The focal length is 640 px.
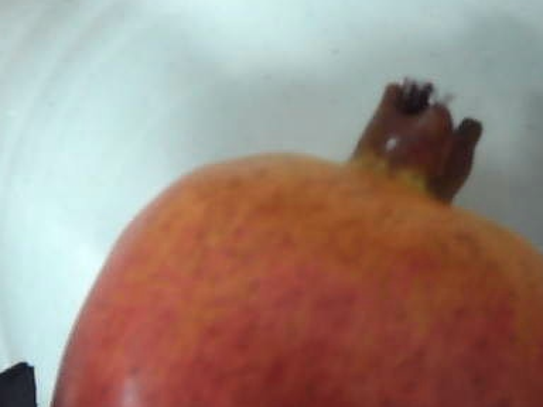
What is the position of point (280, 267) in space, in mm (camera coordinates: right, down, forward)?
(1, 7, 74)

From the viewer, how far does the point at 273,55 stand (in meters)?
0.131

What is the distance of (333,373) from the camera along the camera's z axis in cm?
6.8

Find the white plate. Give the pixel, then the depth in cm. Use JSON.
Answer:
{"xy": [161, 62], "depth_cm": 14.0}

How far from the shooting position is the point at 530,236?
0.122 m

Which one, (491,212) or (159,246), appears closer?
(159,246)

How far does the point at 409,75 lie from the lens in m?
0.123

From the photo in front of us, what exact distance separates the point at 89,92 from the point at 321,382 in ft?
0.329

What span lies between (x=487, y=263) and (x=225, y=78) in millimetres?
76

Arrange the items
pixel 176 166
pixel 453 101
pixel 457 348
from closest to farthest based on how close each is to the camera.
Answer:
pixel 457 348 → pixel 453 101 → pixel 176 166

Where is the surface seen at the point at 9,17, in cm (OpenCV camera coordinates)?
(-5.2, -3.7, 13.0)

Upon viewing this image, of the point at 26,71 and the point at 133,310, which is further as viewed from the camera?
the point at 26,71

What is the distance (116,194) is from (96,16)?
0.039m

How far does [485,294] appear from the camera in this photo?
74mm

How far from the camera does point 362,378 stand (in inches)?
2.67

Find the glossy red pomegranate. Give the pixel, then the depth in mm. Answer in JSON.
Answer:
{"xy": [331, 359], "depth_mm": 69}

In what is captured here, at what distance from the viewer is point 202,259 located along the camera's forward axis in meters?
0.077

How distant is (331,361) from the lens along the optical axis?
0.069 m
